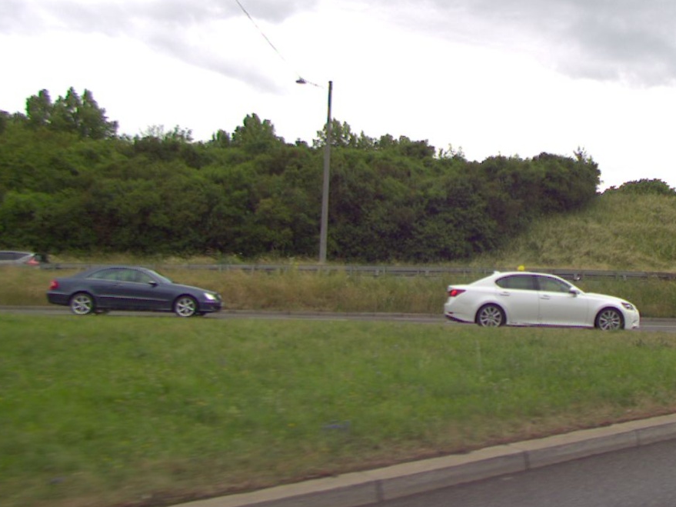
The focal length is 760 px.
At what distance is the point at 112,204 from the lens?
4573 cm

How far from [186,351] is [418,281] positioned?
19.0 metres

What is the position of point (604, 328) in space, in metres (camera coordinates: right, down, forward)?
(5.77, 1.55, 15.85)

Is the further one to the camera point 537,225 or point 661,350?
point 537,225

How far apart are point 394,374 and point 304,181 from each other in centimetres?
4164

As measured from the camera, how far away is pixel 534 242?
47410 mm

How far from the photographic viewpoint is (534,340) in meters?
12.6

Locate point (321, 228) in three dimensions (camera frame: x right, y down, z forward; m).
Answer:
(-0.81, -1.34, 44.43)

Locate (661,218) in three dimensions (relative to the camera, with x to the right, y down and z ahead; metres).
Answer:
(22.65, -2.37, 50.93)

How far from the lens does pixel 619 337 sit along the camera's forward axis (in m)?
13.7

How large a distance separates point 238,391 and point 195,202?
3932 centimetres

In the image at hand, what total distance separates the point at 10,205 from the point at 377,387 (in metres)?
42.4

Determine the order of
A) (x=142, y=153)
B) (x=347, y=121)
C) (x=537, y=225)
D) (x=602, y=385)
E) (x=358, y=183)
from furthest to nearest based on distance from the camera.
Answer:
(x=347, y=121) > (x=142, y=153) > (x=537, y=225) > (x=358, y=183) > (x=602, y=385)

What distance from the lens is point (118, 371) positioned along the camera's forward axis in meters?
8.40

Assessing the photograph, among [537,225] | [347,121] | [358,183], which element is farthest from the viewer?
[347,121]

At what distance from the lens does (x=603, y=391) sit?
7.83 m

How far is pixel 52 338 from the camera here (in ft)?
37.8

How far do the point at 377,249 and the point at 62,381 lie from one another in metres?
37.9

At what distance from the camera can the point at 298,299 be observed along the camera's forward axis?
2809 centimetres

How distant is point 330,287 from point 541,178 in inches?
1165

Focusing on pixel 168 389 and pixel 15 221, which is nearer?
pixel 168 389

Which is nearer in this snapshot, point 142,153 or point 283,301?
point 283,301

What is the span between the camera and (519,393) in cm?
788
